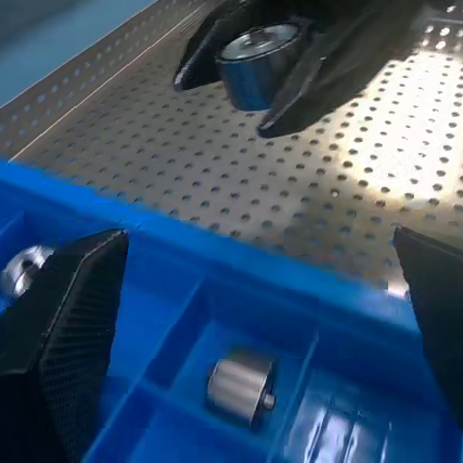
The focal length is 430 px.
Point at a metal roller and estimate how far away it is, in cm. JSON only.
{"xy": [254, 64], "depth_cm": 15.1}
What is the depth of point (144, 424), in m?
0.179
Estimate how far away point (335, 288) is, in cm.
16.8
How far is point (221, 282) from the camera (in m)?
0.193
